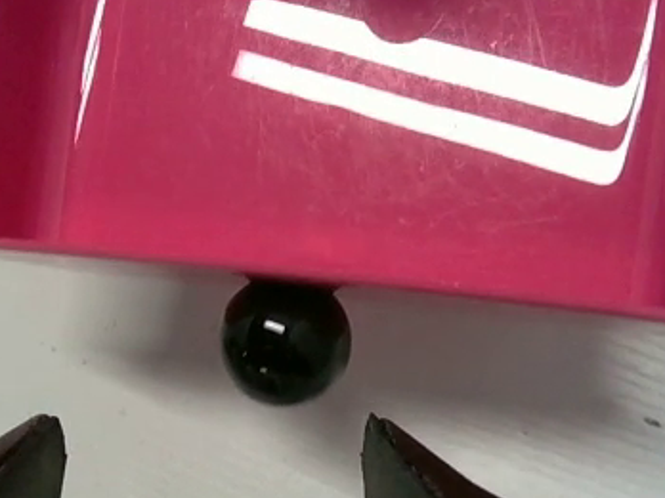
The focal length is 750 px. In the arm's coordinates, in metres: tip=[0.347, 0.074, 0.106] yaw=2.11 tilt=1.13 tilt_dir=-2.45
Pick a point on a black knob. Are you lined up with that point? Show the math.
Black knob: at (287, 340)
Spot straight below the gripper: (312, 468)
Error right in the image ≈ 0.012 m (measured parallel to the ground, though from here the point appears left of the landing spot)
Error up in the image ≈ 0.022 m
Image right, in the arm's axes = (cos(yaw), sin(yaw)) = (cos(2.11), sin(2.11)) = (-0.513, 0.858)
Image up, in the arm's axes = (-sin(yaw), cos(yaw)) = (-0.858, -0.513)
Move = error right × image right + error up × image up = 0.012 × (-0.513, 0.858) + 0.022 × (-0.858, -0.513) = (-0.025, -0.001) m
New position = tip + move = (0.347, 0.074) + (-0.025, -0.001) = (0.322, 0.073) m
Length of the move = √((-0.025)² + (-0.001)²) = 0.025 m
Lined up (within 0.02 m)? 0.025 ≥ 0.02, so no
